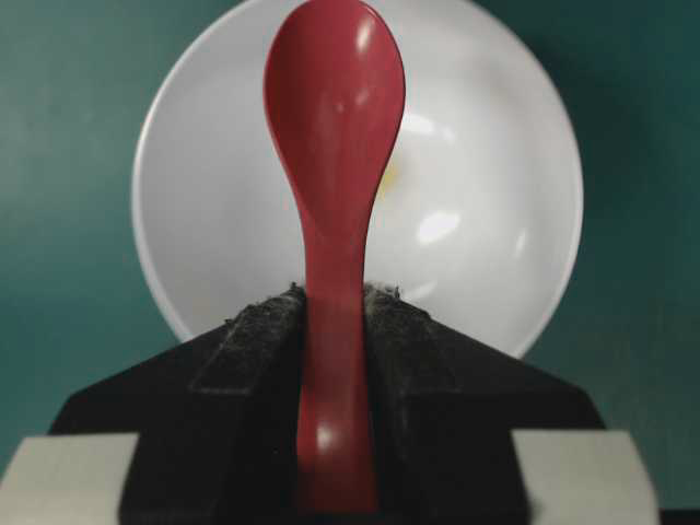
Q: Can you measure the spot at (656, 356) to the spot at (358, 327) (cm)?
A: Roughly 18.3 centimetres.
Q: Give me the depth of the spot at (586, 240). [cm]
A: Roughly 28.7 centimetres.
Q: Estimate depth: the spot at (561, 24). [cm]
A: Roughly 27.9 centimetres.
Q: what is distance of the spot at (33, 173) to the camera
[cm]
A: Roughly 32.8 centimetres.
